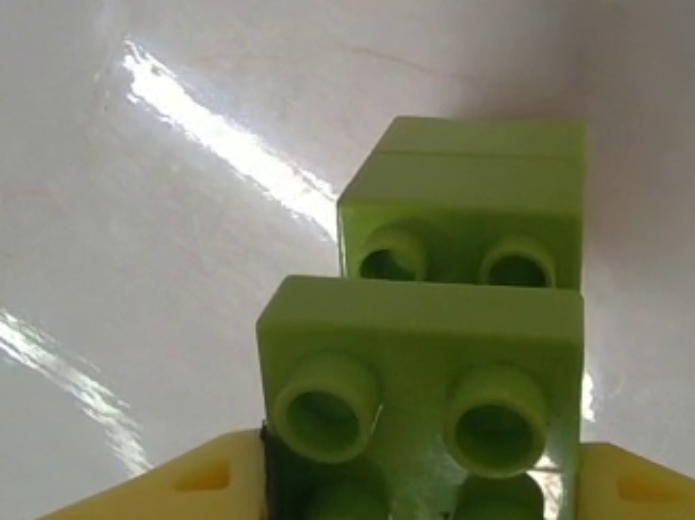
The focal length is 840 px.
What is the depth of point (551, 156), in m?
0.12
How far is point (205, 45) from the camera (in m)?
0.18
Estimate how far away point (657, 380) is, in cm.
19.5
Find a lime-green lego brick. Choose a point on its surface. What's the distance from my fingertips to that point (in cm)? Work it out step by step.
Where the fingertips would meet: pixel (430, 483), depth ≈ 9.4 cm
Lime-green lego brick: pixel (386, 376), depth ≈ 8.2 cm
Forward = object depth − fingertip depth = 8.2 − 9.4 = -1.2 cm
Right of the fingertips ≈ -0.4 cm
Down from the fingertips ≈ -1.5 cm
Distance = √(forward² + right² + down²) = √((-1.2)² + (-0.4)² + (-1.5)²) = 2.0 cm
